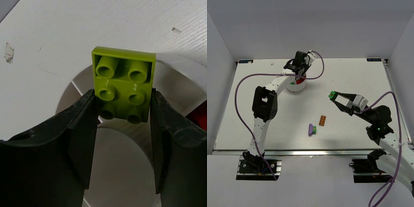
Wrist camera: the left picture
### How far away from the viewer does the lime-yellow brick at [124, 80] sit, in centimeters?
Around 13 cm

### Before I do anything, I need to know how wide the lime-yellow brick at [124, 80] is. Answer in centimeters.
Around 3 cm

